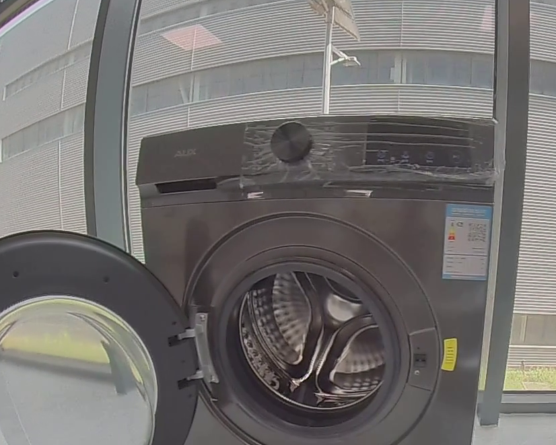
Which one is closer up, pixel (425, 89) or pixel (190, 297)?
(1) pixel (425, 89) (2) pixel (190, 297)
2
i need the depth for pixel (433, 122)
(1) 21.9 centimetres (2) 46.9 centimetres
2
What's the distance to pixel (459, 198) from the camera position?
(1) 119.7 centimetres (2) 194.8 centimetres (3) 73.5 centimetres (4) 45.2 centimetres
4
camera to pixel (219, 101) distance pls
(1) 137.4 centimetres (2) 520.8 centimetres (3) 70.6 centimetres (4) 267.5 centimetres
1
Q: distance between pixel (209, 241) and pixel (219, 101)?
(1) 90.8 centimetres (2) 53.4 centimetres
1
